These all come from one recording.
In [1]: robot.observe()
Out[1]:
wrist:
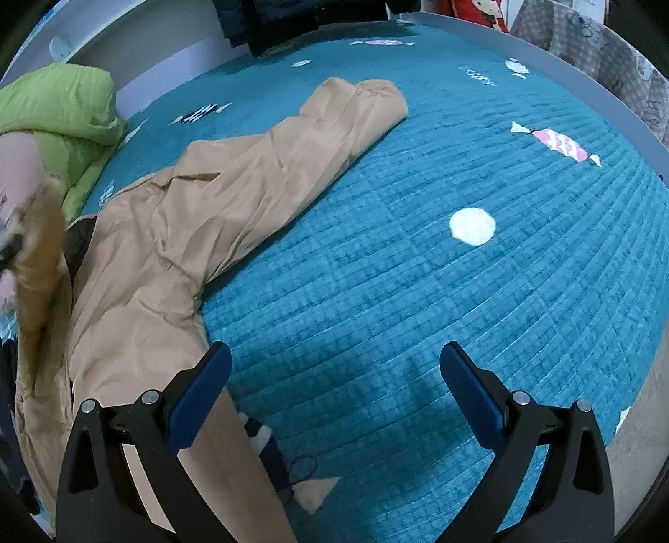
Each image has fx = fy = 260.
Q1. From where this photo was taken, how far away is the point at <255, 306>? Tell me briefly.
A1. 0.193 m, roughly.

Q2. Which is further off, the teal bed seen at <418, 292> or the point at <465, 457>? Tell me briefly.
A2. The teal bed seen at <418, 292>, by depth.

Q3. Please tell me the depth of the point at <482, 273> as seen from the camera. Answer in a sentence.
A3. Its depth is about 0.174 m.

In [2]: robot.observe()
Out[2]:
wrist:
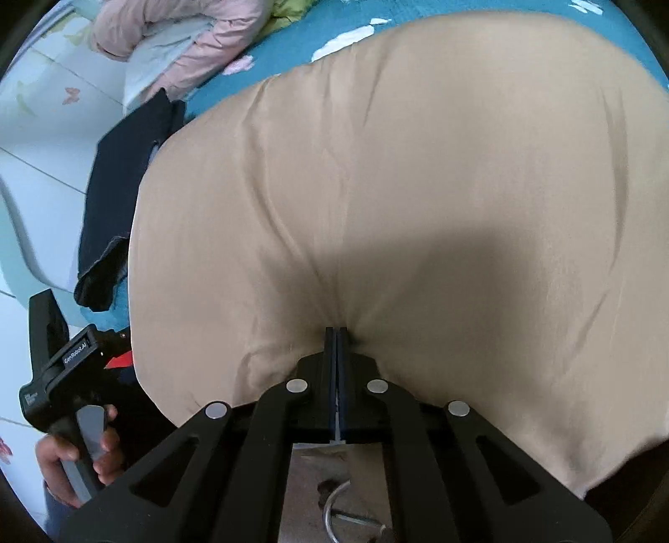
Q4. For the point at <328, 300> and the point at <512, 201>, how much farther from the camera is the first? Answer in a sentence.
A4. The gap is 0.036 m.

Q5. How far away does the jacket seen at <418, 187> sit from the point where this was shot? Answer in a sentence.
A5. That's 0.103 m.

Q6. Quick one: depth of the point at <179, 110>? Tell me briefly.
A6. About 0.309 m from the camera.

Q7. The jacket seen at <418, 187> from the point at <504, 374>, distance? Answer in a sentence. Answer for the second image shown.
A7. It comes to 0.084 m.

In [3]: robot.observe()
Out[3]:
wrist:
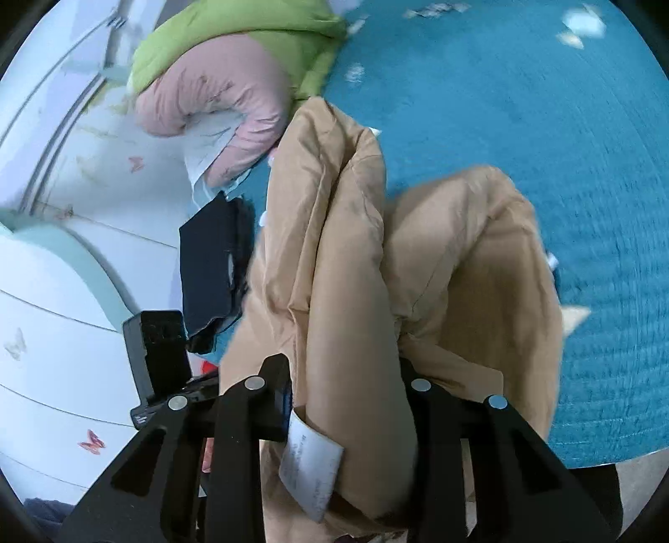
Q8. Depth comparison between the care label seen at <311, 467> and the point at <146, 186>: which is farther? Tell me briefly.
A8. Looks like the point at <146, 186>.

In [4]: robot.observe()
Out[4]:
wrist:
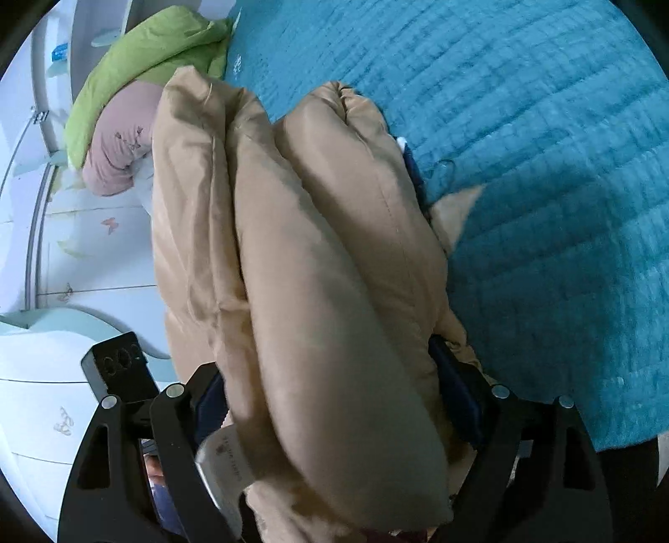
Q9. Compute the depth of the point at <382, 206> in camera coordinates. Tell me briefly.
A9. About 0.103 m.

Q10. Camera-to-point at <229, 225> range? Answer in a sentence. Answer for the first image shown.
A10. The point at <229, 225> sits about 0.188 m away.

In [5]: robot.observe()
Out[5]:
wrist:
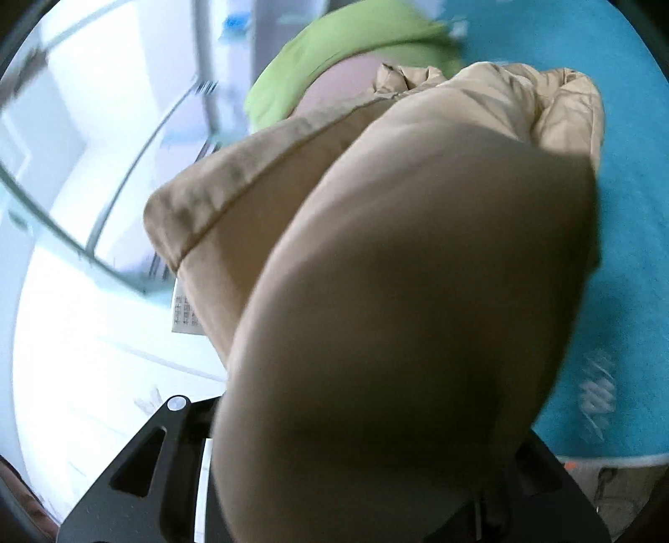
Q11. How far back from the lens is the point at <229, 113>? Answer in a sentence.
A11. The depth is 1.178 m.

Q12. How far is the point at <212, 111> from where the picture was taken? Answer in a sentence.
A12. The depth is 1.156 m.

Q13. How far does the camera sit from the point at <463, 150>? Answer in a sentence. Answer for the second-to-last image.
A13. That's 0.101 m.

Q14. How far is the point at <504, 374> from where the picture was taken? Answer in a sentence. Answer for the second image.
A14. It's roughly 0.078 m from the lens.

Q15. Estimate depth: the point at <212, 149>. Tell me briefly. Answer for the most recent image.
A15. Depth: 1.253 m.

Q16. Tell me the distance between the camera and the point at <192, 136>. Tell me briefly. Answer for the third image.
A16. Around 0.625 m.

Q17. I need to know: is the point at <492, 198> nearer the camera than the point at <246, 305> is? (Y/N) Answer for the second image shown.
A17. Y

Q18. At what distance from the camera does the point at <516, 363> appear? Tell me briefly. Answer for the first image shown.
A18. 0.140 m, roughly.

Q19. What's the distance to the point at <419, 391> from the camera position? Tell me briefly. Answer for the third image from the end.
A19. Estimated at 0.072 m.

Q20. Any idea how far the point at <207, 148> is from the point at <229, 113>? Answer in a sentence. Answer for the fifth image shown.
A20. It comes to 0.241 m.

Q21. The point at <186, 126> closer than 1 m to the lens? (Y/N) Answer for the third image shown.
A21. Y

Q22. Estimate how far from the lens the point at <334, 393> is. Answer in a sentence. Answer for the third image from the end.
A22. Its depth is about 0.068 m.

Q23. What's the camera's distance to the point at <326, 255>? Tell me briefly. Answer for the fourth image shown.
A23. Roughly 0.084 m from the viewpoint.

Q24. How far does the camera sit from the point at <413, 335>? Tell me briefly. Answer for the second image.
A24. Somewhere near 0.098 m.

